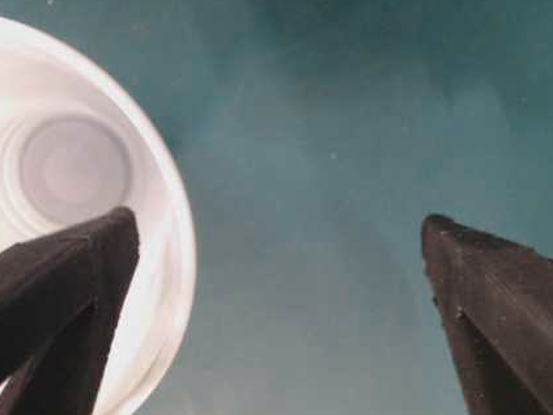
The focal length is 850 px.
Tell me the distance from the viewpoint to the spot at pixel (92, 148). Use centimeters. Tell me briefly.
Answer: Looks like 21.2 cm.
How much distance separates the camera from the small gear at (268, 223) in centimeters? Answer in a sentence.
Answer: I don't see a small gear.
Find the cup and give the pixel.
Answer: (22, 189)
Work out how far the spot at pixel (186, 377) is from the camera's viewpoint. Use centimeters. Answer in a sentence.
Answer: That's 22.8 cm.
